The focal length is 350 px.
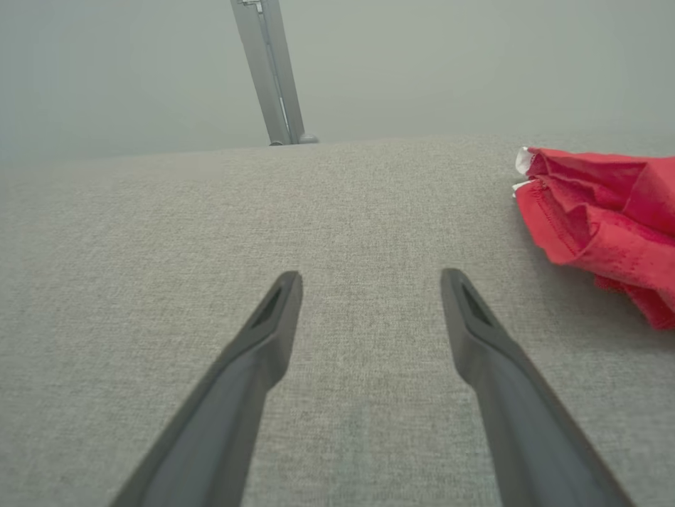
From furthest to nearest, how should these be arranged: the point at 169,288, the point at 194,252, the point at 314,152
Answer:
the point at 314,152
the point at 194,252
the point at 169,288

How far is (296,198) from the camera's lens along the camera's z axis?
0.278 meters

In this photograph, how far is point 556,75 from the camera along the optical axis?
1.883ft

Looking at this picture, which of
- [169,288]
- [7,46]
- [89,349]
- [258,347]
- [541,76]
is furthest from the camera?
[7,46]

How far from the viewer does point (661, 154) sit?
283 millimetres

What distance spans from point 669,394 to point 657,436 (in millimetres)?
22

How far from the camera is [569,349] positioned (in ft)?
0.512

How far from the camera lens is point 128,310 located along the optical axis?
20.7 cm

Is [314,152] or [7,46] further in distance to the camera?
[7,46]

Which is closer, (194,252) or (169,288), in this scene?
(169,288)

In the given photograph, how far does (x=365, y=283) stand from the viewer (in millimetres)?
200

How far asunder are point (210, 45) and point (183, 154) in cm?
33.2

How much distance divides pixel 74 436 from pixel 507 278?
0.224 m

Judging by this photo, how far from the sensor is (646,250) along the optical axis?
0.123 metres

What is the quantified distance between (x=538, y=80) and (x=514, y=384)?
0.686 m

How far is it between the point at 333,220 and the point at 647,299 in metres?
0.179

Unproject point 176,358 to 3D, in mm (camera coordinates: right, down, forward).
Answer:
(-80, 52, 179)

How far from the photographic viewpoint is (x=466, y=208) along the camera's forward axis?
0.795 feet

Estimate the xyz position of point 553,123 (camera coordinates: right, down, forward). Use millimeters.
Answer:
(401, -242, 626)

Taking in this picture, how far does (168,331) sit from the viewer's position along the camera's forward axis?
19.2 cm

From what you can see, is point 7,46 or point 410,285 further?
point 7,46

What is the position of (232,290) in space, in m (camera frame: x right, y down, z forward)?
(-0.061, 0.022, 0.208)

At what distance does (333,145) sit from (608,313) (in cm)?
28.1
